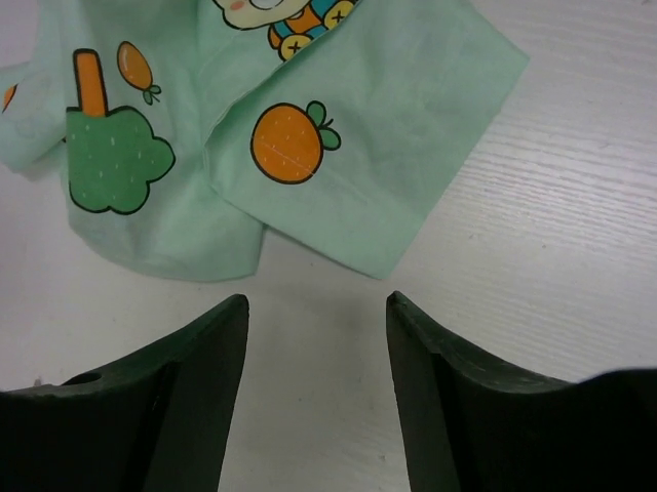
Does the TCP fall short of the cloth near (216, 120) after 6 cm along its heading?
yes
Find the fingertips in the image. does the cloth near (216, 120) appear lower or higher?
higher
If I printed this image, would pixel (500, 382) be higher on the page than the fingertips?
no
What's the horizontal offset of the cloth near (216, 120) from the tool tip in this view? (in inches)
2.1 in to the left
